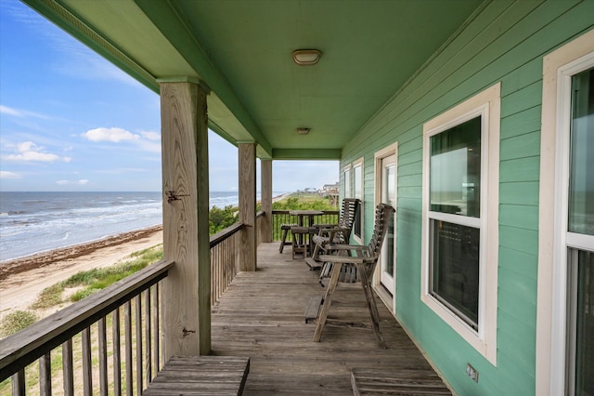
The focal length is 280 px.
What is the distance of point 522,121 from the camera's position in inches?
52.9

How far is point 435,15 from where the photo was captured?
5.59 ft

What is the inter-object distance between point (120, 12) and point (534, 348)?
250 cm

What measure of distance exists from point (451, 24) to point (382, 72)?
770 mm

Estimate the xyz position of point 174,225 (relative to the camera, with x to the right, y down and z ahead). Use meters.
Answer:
(-0.95, 0.21, 2.12)

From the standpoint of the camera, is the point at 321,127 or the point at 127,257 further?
the point at 127,257

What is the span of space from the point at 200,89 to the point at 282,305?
252cm

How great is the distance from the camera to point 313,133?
5434mm

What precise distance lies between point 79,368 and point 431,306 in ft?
13.4

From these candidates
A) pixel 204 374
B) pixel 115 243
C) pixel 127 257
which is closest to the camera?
pixel 204 374

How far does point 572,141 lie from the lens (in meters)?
1.11

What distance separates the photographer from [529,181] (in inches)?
51.6

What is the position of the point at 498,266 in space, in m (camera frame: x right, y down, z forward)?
(1.11, 0.37, 1.52)

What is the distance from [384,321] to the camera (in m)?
2.94

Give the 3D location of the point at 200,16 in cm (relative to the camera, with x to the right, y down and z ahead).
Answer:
(-59, -112, 171)

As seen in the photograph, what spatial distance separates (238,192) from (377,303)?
9.35 feet

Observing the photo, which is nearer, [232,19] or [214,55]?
[232,19]

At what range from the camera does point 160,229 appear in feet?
79.8

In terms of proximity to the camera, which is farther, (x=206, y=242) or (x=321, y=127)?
(x=321, y=127)

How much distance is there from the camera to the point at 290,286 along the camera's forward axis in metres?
4.00

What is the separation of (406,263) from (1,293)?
565 inches

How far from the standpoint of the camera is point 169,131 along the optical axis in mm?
2107

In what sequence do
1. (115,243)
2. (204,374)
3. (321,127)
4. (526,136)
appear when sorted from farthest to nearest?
(115,243), (321,127), (204,374), (526,136)
